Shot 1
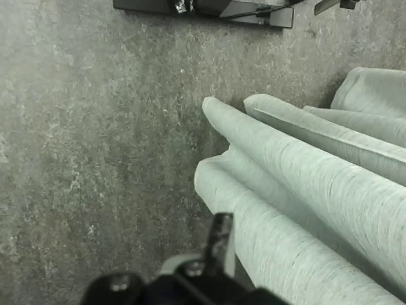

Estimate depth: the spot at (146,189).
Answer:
Around 1.48 m
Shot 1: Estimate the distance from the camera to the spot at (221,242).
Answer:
Around 0.13 m
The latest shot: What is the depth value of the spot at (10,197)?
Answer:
Around 1.44 m
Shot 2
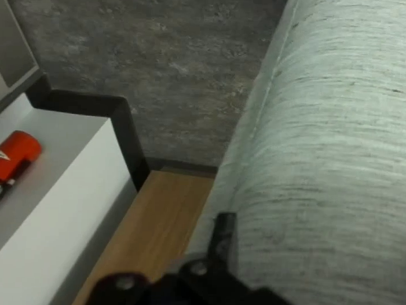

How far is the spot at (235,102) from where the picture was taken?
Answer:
Around 1.92 m
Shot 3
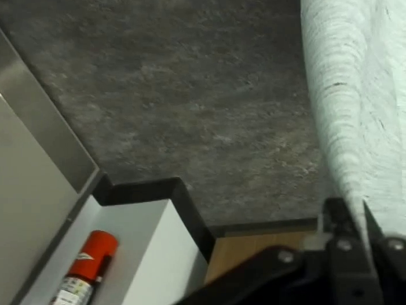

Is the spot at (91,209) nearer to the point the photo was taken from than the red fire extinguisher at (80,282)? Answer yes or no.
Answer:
No
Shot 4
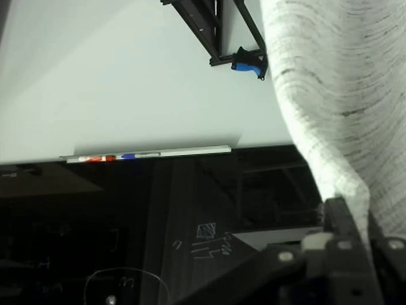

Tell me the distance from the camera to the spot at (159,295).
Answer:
Around 1.34 m
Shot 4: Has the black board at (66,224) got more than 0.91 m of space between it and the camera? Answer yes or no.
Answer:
Yes
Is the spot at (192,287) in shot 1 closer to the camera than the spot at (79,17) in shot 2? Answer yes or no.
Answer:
Yes
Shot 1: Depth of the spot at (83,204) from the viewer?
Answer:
Around 1.47 m
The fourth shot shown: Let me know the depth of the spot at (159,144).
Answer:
Around 1.57 m
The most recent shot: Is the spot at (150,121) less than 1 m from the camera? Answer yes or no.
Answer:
No
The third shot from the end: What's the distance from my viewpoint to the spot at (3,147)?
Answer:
Around 1.95 m
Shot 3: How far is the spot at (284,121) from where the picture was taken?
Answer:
Around 1.81 m
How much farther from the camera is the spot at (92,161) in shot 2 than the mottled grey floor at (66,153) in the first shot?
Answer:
0.65 m
